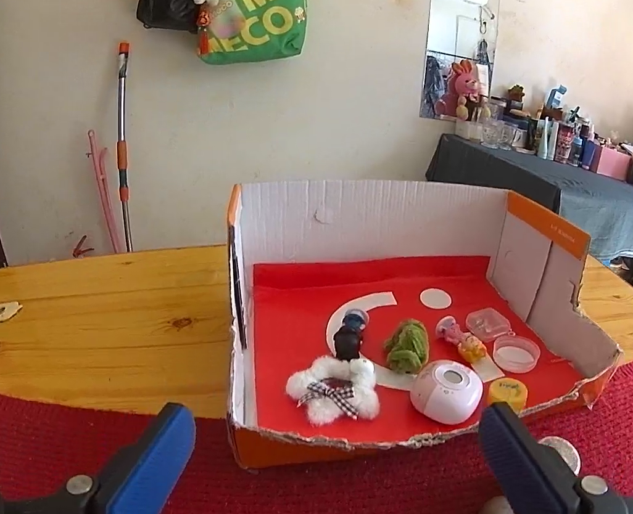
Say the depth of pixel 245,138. 126.2cm.
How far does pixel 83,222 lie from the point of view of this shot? 127.4cm.
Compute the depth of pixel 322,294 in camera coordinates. 36.2cm.
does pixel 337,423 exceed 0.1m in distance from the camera Yes.
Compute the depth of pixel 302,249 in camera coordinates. 36.2cm.
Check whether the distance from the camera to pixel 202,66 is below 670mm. No.
